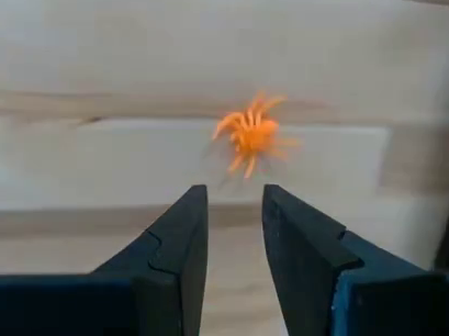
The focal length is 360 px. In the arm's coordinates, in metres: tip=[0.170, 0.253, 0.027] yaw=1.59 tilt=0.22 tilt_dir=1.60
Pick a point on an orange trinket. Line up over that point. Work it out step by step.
Orange trinket: at (251, 135)
Spot straight below the gripper: (209, 150)
Offset right in the image: about 0.018 m
Offset up in the image: about 0.005 m
Image right, in the arm's axes = (cos(yaw), sin(yaw)) = (cos(1.59), sin(1.59)) = (-0.019, 1.000)
Image up, in the arm's axes = (-sin(yaw), cos(yaw)) = (-1.000, -0.019)
Move = offset right * image right + offset up * image up = 0.018 * (-0.019, 1.000) + 0.005 * (-1.000, -0.019) = (-0.005, 0.018) m
Goal = tip + move = (0.170, 0.253) + (-0.005, 0.018) = (0.165, 0.271) m
Length of the move = sqrt((-0.005)^2 + 0.018^2) = 0.019 m
Already lined up (within 0.02 m)? 0.019 < 0.02, so yes
